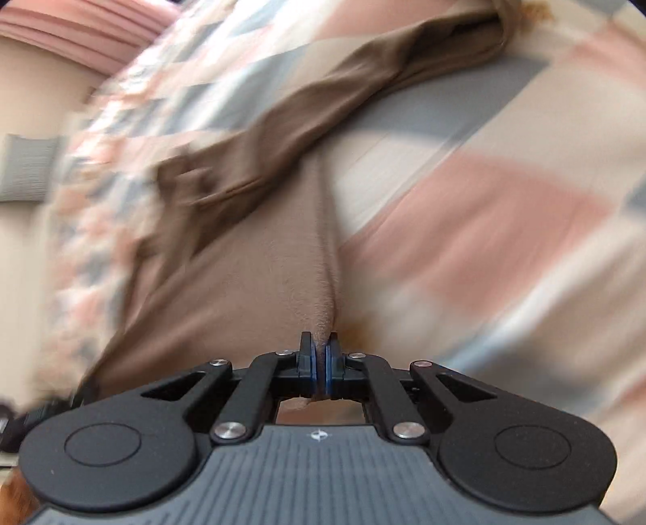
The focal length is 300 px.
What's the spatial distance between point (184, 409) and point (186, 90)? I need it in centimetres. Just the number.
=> 70.5
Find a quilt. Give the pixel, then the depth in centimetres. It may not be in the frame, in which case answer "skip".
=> (485, 226), 20.0 cm
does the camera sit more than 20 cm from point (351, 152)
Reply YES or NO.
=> YES.
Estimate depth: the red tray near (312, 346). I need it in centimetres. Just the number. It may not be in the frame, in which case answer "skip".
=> skip
